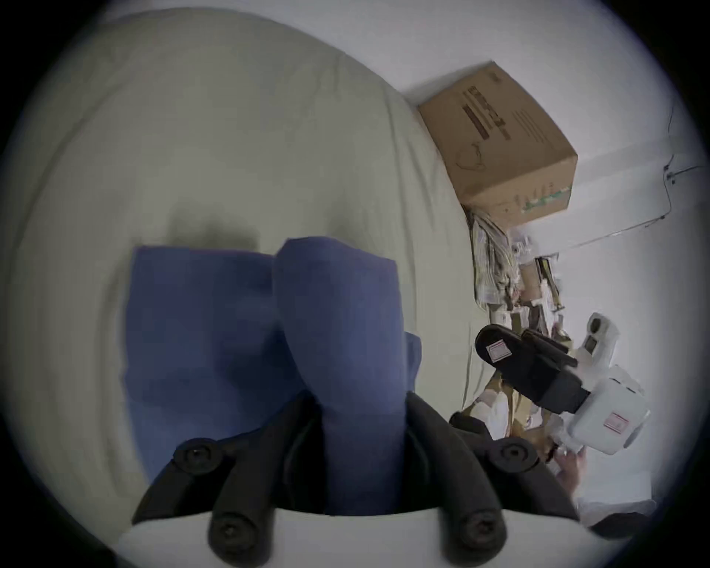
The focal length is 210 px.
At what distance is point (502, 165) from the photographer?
52.0cm

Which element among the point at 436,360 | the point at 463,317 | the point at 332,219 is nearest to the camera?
the point at 332,219

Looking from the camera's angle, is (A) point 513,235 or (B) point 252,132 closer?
(B) point 252,132

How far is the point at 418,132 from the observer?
570 mm

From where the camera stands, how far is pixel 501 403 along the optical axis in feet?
2.131

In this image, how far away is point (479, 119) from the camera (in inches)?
21.63

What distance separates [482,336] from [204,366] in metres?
0.212

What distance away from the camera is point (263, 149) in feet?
0.565

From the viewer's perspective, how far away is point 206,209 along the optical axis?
129 millimetres

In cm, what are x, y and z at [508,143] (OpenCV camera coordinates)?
(53.0, -49.0, 48.8)

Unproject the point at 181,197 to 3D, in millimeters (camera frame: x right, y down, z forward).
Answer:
(-133, -67, 115)

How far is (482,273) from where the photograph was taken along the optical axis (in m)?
0.547

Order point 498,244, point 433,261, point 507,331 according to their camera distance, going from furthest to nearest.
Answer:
point 498,244 > point 433,261 > point 507,331

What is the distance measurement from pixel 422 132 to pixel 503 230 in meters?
0.453

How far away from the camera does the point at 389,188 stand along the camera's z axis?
12.33 inches

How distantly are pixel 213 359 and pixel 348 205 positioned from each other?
0.687ft

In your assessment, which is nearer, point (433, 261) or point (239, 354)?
point (239, 354)

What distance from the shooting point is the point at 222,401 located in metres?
0.094

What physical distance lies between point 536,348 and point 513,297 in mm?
712

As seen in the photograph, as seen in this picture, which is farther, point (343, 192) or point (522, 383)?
point (343, 192)

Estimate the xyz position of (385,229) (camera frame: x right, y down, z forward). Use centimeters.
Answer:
(4.0, -7.5, 27.6)

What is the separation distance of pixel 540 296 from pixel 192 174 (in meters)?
2.004

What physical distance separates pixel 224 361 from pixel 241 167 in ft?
0.532
